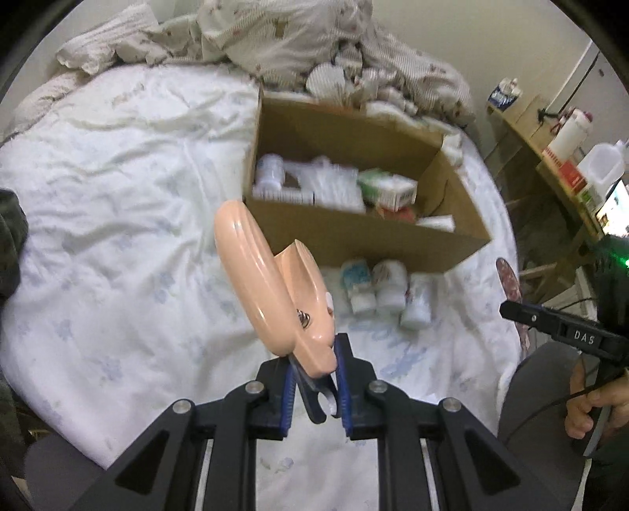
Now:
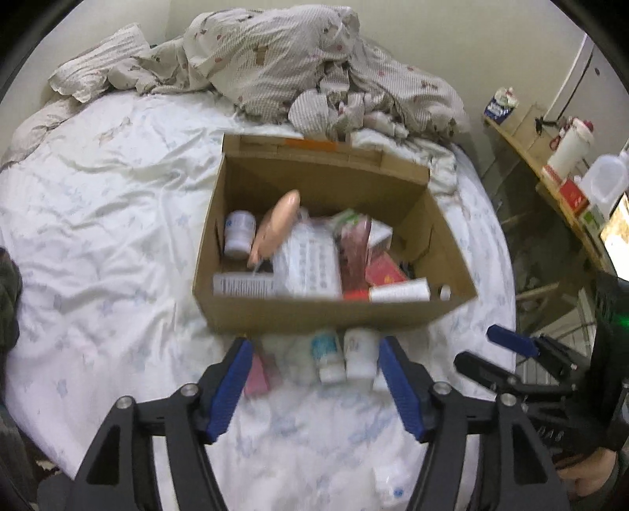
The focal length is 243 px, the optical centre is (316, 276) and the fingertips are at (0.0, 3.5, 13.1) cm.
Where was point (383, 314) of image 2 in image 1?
[411, 247]
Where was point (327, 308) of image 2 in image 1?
[362, 227]
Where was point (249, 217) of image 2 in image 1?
[279, 161]
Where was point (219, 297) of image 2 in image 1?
[260, 202]
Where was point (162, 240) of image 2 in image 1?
[189, 177]
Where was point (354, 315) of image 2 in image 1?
[388, 242]
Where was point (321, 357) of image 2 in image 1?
[353, 286]
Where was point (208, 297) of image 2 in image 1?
[250, 201]
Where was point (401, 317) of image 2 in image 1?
[426, 253]
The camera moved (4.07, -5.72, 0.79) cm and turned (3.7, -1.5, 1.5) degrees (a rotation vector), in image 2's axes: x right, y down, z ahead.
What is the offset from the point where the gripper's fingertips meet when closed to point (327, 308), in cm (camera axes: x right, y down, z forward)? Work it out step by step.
Same point in image 1: (362, 227)
Lens distortion: small
Corrected for the turn = (362, 227) rotated by (-3.7, 1.5, -1.5) degrees = (367, 242)
Parallax in y = 242 − 308 = -66 px
Pixels from centre = 242 − 276 = -34 px
Depth = (focal length × move down − pixels from centre × move ahead) ÷ parallax = (243 × (-5.72) − (-34) × 0.79) ÷ (-66) = (-1389.96 − (-26.86)) ÷ (-66) = -1363.1 ÷ (-66) = 20.7 cm
Right of the camera = (x − centre x) × depth ÷ focal length = (327 − 316) × 20.7 ÷ 243 = 0.9 cm
Down from the camera = (y − centre y) × depth ÷ focal length = (308 − 276) × 20.7 ÷ 243 = 2.7 cm
From the fingertips = (right, down, depth) − fingertips = (0.9, 2.7, 20.7) − (0.0, 3.5, 13.1) = (0.9, -0.8, 7.6) cm
Between the fingers? no
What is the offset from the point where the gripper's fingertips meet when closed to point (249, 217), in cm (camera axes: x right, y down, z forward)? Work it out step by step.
Same point in image 1: (279, 161)
Lens distortion: too large to triangulate
Depth ≈ 28.6 cm
Right of the camera ≈ -8.3 cm
Down from the camera ≈ -7.2 cm
From the fingertips = (right, down, depth) − fingertips = (-8.3, -7.2, 28.6) − (0.0, 3.5, 13.1) = (-8.3, -10.7, 15.5) cm
Between the fingers? no
